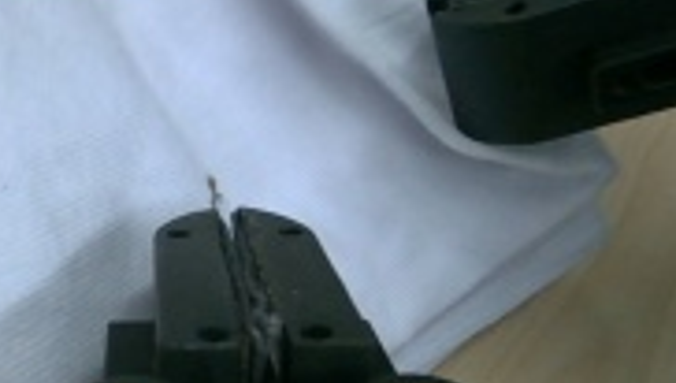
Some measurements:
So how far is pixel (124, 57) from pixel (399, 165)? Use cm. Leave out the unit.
4.8
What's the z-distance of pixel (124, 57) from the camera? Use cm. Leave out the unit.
11.5
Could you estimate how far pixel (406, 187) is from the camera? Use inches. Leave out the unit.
5.4
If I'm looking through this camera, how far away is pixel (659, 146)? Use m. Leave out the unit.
0.248
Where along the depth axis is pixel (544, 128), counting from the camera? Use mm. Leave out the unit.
130
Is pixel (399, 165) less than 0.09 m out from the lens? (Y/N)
N
